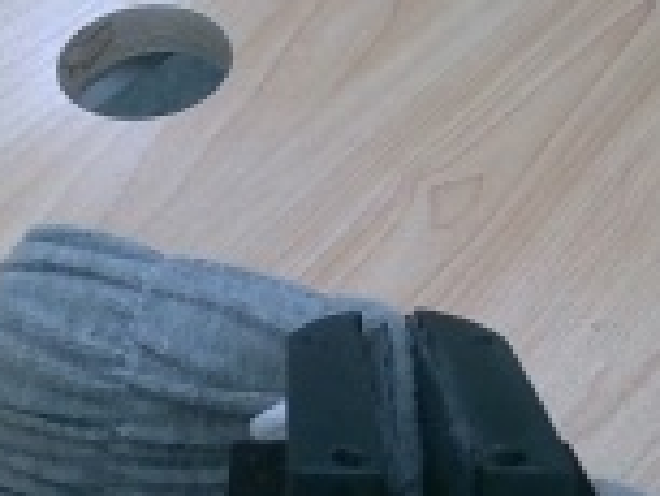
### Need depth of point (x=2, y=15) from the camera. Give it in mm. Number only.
285

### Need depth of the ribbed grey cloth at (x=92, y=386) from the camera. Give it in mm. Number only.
139

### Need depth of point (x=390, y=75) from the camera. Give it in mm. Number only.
266

